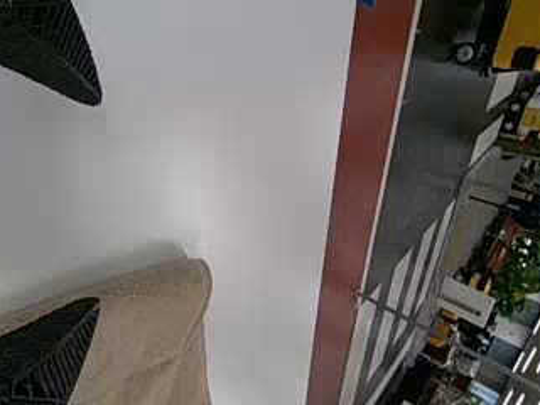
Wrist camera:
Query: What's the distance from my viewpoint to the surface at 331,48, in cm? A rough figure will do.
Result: The camera is 44cm from the surface at 331,48.
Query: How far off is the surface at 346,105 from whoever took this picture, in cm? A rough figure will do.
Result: Depth: 228cm.
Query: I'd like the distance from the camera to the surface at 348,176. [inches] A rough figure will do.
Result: Roughly 103in.
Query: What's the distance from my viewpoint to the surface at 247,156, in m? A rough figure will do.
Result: That's 0.39m.
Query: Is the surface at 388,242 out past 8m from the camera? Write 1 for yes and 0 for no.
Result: 0
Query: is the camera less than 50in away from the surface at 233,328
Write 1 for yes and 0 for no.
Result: 1
